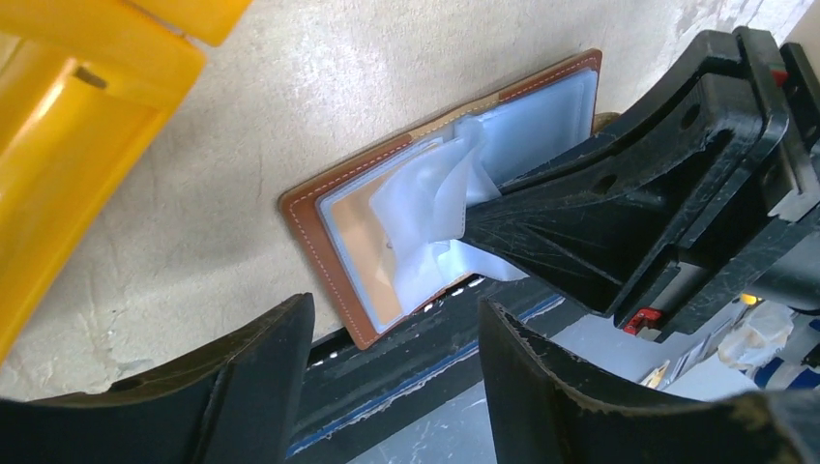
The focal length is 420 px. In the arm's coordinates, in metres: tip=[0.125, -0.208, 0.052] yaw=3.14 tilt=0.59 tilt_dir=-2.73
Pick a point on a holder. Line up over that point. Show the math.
Holder: at (334, 253)
Spot straight below the gripper: (346, 243)
Error right in the image ~ -0.005 m
Error up in the image ~ -0.003 m
Image right, in the arm's axes = (cos(yaw), sin(yaw)) = (cos(3.14), sin(3.14)) = (-1.000, 0.002)
Image up, in the arm's axes = (-sin(yaw), cos(yaw)) = (-0.002, -1.000)
Move = error right * image right + error up * image up = -0.005 * (-1.000, 0.002) + (-0.003) * (-0.002, -1.000) = (0.005, 0.003) m
Goal = tip + move = (0.125, -0.208) + (0.005, 0.003) = (0.130, -0.205) m
Length of the move = sqrt(0.005**2 + 0.003**2) = 0.006 m
Lined up before moving (within 0.02 m)? 0.006 < 0.02, so yes
